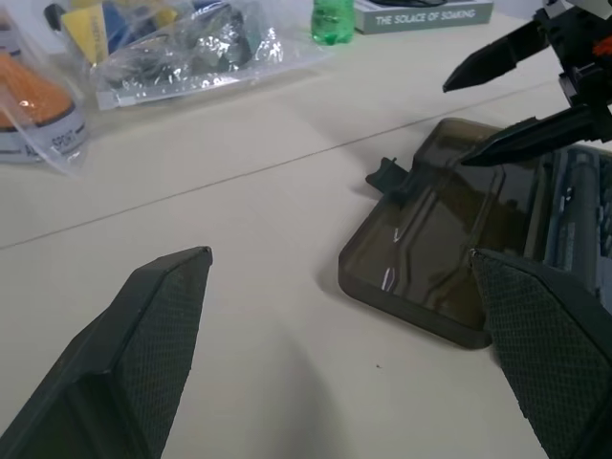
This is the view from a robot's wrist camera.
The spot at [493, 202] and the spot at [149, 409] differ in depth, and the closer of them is the spot at [149, 409].
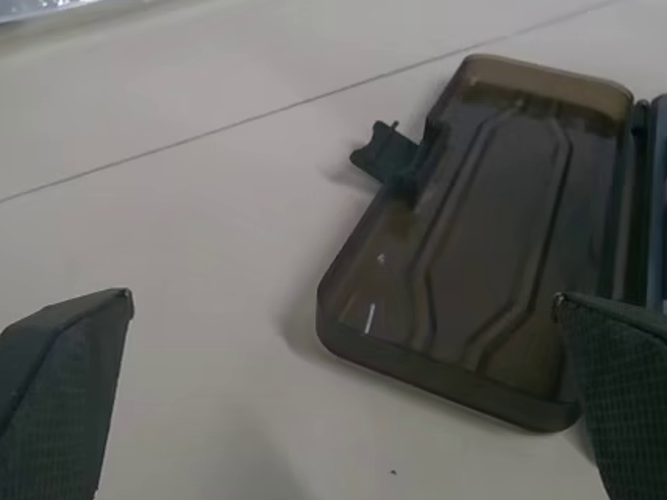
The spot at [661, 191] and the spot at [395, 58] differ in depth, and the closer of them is the spot at [661, 191].
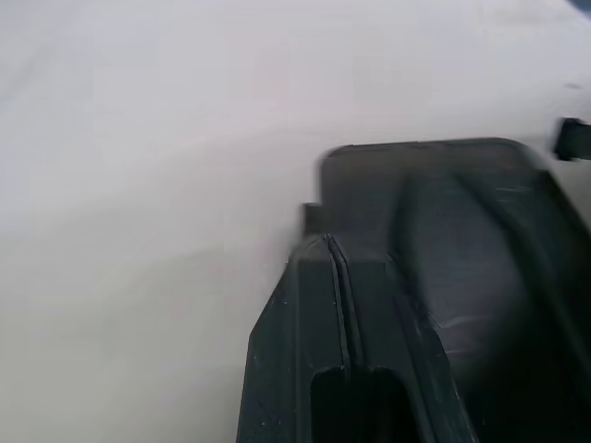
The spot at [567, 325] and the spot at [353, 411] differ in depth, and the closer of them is the spot at [353, 411].
